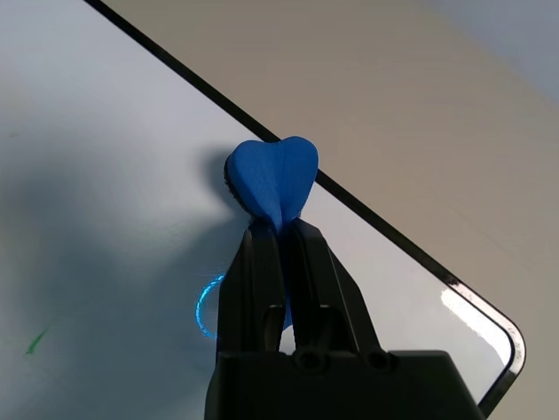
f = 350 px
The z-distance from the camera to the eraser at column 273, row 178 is 0.139 m.
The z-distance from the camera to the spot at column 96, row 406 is 0.160 m.
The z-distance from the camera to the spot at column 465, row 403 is 0.063 m.
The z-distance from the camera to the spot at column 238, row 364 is 0.066 m.
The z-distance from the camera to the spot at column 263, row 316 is 0.081 m.
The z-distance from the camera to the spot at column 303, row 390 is 0.062 m.
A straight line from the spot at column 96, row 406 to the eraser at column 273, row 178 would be 0.135 m long.
